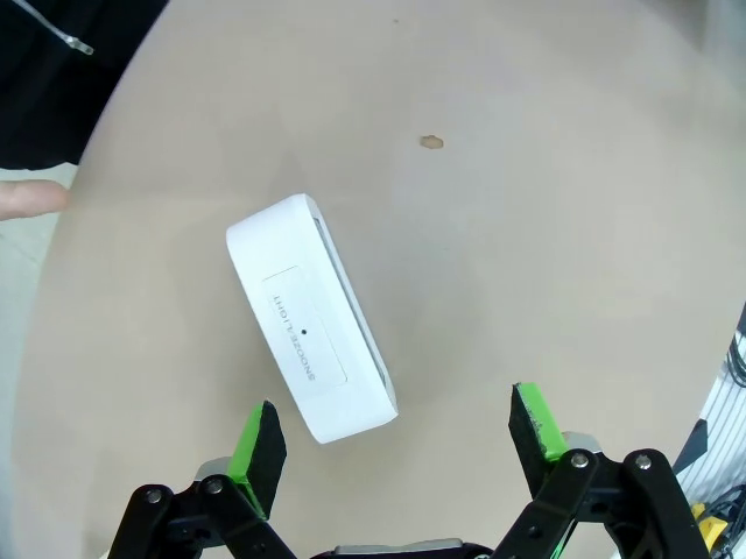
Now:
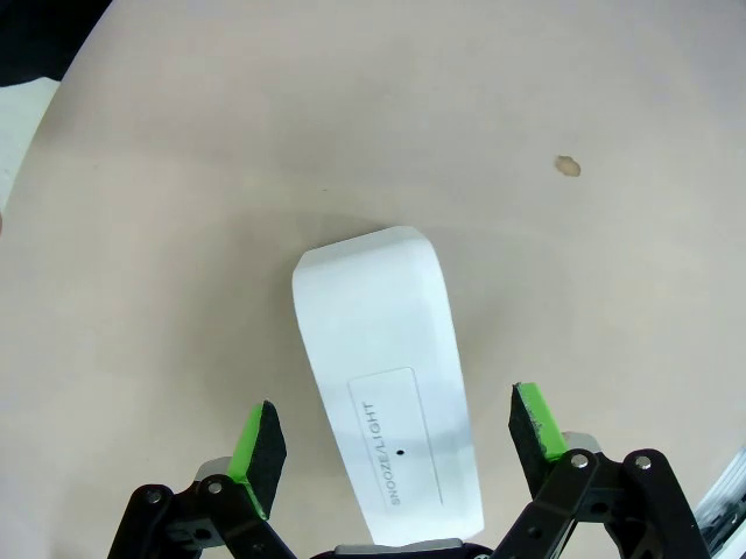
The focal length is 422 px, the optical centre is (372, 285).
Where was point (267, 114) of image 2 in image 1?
[218, 150]
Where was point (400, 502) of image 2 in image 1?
[317, 378]
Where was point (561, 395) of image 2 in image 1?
[476, 322]
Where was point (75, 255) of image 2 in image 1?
[103, 262]
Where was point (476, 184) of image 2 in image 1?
[361, 169]
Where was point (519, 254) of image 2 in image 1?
[405, 212]
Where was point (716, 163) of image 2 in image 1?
[579, 110]
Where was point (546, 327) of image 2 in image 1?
[443, 265]
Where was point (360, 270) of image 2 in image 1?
[262, 215]
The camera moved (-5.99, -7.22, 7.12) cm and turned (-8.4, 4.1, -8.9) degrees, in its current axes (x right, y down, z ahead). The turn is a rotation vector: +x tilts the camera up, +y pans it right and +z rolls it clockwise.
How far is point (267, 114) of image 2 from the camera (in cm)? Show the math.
Match in image 1: (218, 150)
Lens distortion: too large to triangulate
Depth: about 17.4 cm
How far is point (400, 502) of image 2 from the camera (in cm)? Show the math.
Match in image 1: (317, 378)
Lens distortion: too large to triangulate
Depth: about 14.7 cm
